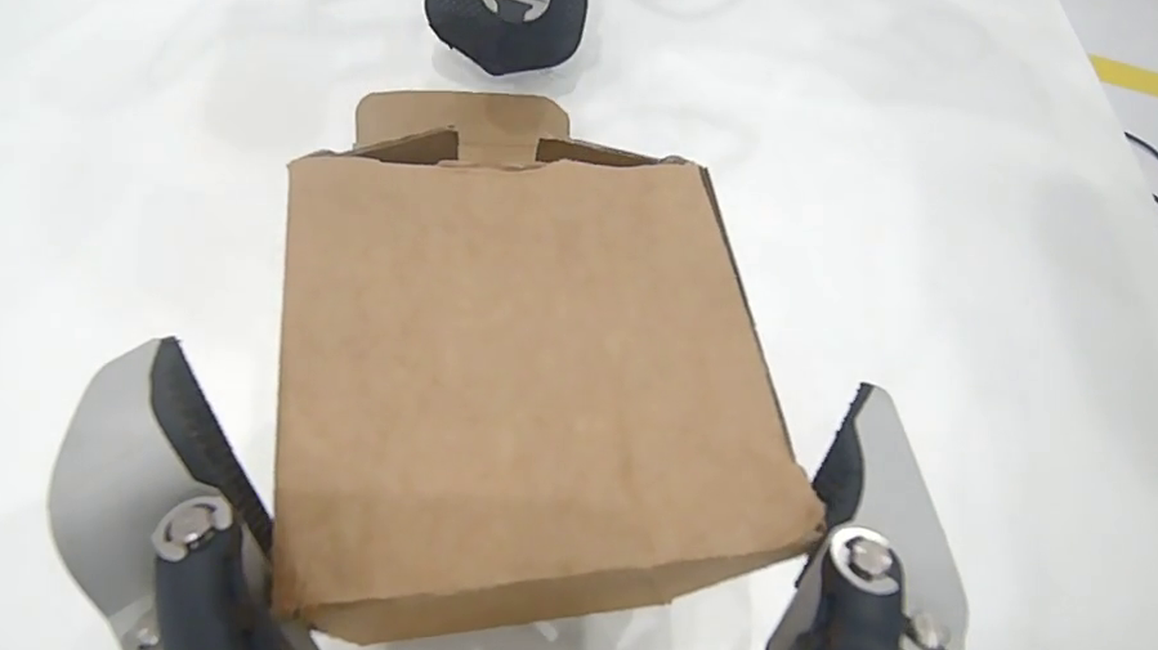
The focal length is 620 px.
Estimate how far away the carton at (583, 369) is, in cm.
10.0
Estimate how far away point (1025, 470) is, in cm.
19.8
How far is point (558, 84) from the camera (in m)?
0.25
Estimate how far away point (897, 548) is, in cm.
8.5
